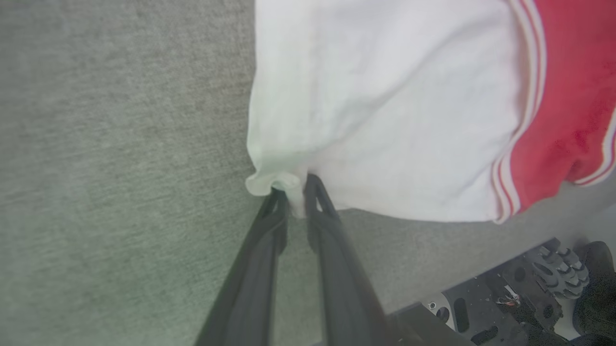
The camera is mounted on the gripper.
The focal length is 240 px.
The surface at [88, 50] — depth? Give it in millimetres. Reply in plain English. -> Close to 72mm.
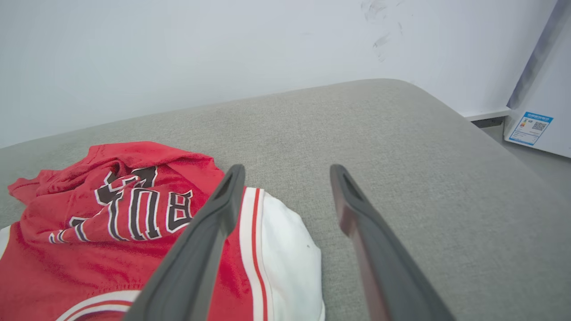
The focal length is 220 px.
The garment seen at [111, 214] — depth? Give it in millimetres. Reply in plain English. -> Close to 194mm.
